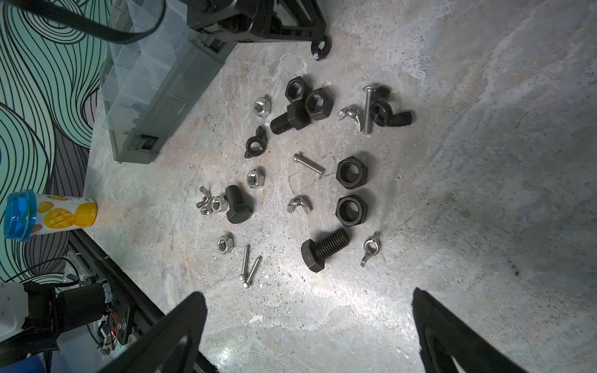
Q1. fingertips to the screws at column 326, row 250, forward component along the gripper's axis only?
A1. Projected onto the approach axis, the distance from the fingertips to the screws at column 326, row 250 comes to 74 millimetres.

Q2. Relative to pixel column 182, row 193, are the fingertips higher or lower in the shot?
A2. In the shot, the fingertips appear lower than pixel column 182, row 193.

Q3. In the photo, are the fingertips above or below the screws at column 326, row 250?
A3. In the photo, the fingertips are below the screws at column 326, row 250.

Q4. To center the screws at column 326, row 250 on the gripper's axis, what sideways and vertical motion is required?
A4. Aligning the claw with the screws at column 326, row 250 in the gripper's frame takes 19 millimetres right and 39 millimetres down.

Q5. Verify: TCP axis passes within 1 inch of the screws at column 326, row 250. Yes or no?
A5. No.

